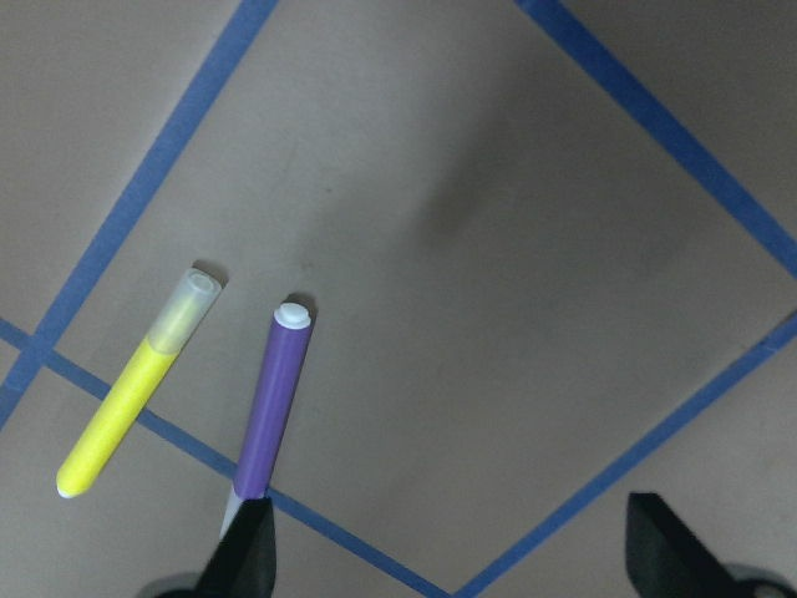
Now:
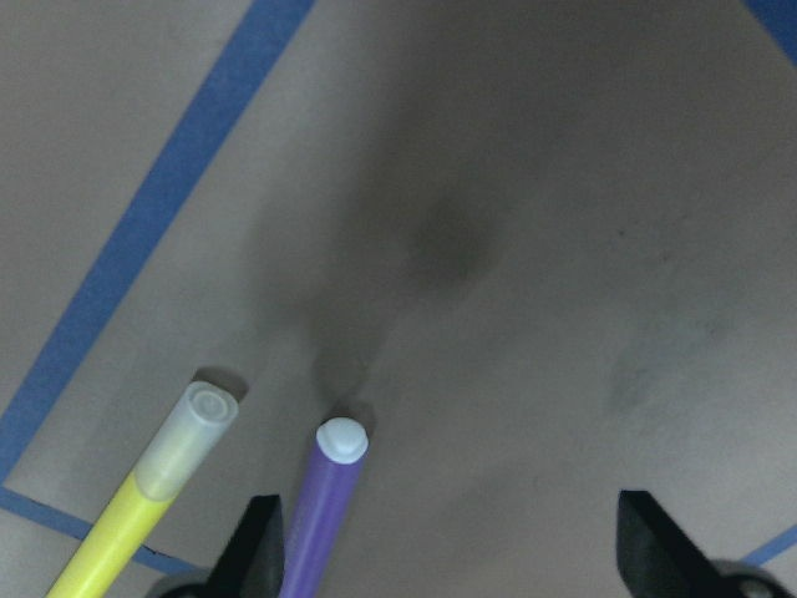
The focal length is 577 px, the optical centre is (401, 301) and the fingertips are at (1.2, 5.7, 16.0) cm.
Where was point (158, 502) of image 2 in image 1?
[165, 355]
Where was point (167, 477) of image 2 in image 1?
[171, 334]
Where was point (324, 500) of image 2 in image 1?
[280, 357]
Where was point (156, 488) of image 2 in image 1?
[163, 344]
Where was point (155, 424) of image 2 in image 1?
[165, 303]
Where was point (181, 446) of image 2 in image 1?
[181, 310]
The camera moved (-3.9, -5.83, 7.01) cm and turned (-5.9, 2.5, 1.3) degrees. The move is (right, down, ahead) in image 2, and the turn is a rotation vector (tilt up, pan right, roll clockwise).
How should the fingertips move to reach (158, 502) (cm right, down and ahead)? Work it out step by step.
Match in image 1: (165, 355)
Lens distortion: small
Without the rotation = (165, 355) rotated by (5.9, -2.5, -1.3) degrees = (137, 302)
Shift in y = 302 - 502 = -200 px
Pixels from centre = 302 - 301 = 1 px
Depth = (focal length * move down - pixels from centre * move ahead) / shift = (577 * (-5.83) - 1 * 7.01) / (-200) = (-3363.91 - 7.01) / (-200) = -3370.92 / (-200) = 16.9 cm
Right of the camera = (x - centre x) * depth / focal length = (158 - 401) * 16.9 / 577 = -7.1 cm
Down from the camera = (y - centre y) * depth / focal length = (502 - 301) * 16.9 / 577 = 5.9 cm
From the fingertips = (right, down, depth) - fingertips = (-7.1, 5.9, 16.9) - (1.2, 5.7, 16.0) = (-8.3, 0.2, 0.9) cm
Between the fingers? no
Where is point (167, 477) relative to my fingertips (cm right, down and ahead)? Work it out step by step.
Match in image 1: (171, 334)
Lens distortion: small
Without the rotation = (171, 334) rotated by (5.9, -2.5, -1.3) degrees = (142, 280)
Shift in y = 280 - 477 = -197 px
Pixels from centre = 280 - 301 = -21 px
Depth = (focal length * move down - pixels from centre * move ahead) / shift = (577 * (-5.83) - (-21) * 7.01) / (-197) = (-3363.91 - (-147.21)) / (-197) = -3216.7 / (-197) = 16.3 cm
Right of the camera = (x - centre x) * depth / focal length = (167 - 401) * 16.3 / 577 = -6.6 cm
Down from the camera = (y - centre y) * depth / focal length = (477 - 301) * 16.3 / 577 = 5.0 cm
From the fingertips = (right, down, depth) - fingertips = (-6.6, 5.0, 16.3) - (1.2, 5.7, 16.0) = (-7.8, -0.7, 0.3) cm
Between the fingers? no
